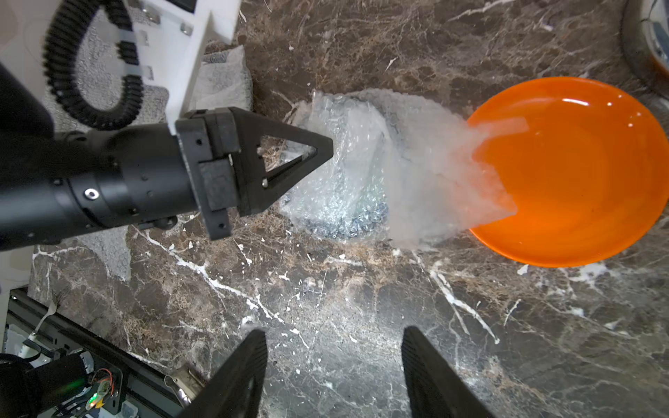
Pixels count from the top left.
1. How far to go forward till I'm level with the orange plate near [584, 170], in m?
roughly 0.14 m
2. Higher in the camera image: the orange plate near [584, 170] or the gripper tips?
the orange plate near [584, 170]
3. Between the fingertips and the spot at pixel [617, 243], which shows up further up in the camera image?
the spot at pixel [617, 243]
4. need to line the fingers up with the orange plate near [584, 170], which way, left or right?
right
